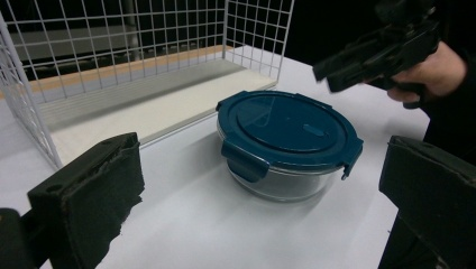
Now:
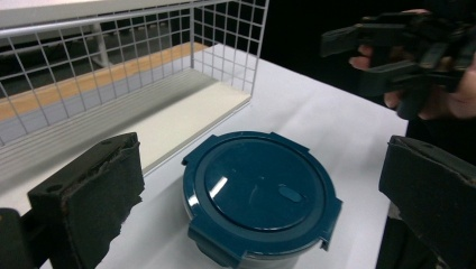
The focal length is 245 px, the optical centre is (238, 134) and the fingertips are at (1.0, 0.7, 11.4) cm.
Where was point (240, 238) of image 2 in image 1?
[268, 152]
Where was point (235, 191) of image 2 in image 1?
[263, 124]
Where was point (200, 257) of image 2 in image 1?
[231, 185]
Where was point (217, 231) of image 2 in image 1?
[247, 146]
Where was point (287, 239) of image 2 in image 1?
[311, 157]
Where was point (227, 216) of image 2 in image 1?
[256, 139]
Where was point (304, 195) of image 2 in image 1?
[327, 133]
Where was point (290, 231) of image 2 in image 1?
[314, 154]
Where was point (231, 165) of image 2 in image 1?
[260, 109]
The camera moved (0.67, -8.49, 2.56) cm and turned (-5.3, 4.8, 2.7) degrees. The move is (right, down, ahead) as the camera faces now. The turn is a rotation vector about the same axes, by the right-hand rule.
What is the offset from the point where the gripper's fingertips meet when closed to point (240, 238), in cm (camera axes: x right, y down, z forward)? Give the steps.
Match in image 1: (268, 152)
Lens distortion: small
Without the rotation = (268, 152) rotated by (5.3, -4.8, -2.7) degrees = (248, 128)
Disparity in y = 128 - 238 = -110 px
Pixels from centre = 128 - 134 = -6 px
Depth = (focal length × move down - pixels from centre × move ahead) / disparity = (245 × (-8.49) - (-6) × 2.56) / (-110) = (-2080.05 - (-15.36)) / (-110) = -2064.69 / (-110) = 18.8 cm
Right of the camera = (x - centre x) × depth / focal length = (240 - 238) × 18.8 / 245 = 0.2 cm
Down from the camera = (y - centre y) × depth / focal length = (238 - 134) × 18.8 / 245 = 8.0 cm
From the fingertips = (right, down, depth) - fingertips = (0.2, 8.0, 18.8) - (1.0, 0.7, 11.4) = (-0.8, 7.3, 7.4) cm
Between the fingers? no
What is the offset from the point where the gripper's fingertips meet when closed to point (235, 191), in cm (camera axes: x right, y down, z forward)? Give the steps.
Match in image 1: (263, 124)
Lens distortion: small
Without the rotation = (263, 124) rotated by (5.3, -4.8, -2.7) degrees = (241, 101)
Disparity in y = 101 - 191 = -90 px
Pixels from centre = 101 - 134 = -33 px
Depth = (focal length × move down - pixels from centre × move ahead) / disparity = (245 × (-8.49) - (-33) × 2.56) / (-90) = (-2080.05 - (-84.48)) / (-90) = -1995.57 / (-90) = 22.2 cm
Right of the camera = (x - centre x) × depth / focal length = (235 - 238) × 22.2 / 245 = -0.3 cm
Down from the camera = (y - centre y) × depth / focal length = (191 - 134) × 22.2 / 245 = 5.2 cm
From the fingertips = (right, down, depth) - fingertips = (-0.3, 5.2, 22.2) - (1.0, 0.7, 11.4) = (-1.3, 4.5, 10.8) cm
Between the fingers? no
